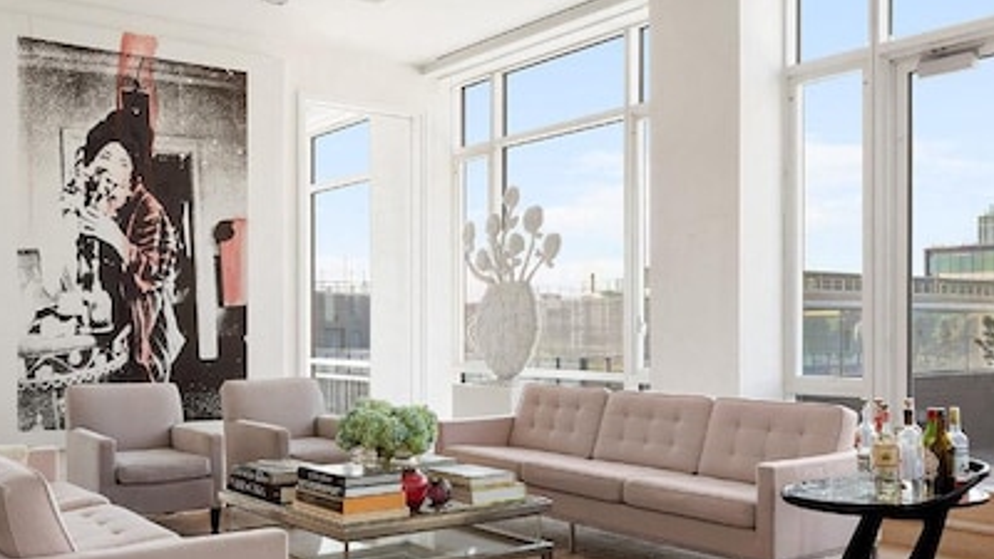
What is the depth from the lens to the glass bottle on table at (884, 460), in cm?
396.7
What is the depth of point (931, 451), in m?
3.98
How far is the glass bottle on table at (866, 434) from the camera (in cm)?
465.2
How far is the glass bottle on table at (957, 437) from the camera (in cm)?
401.2
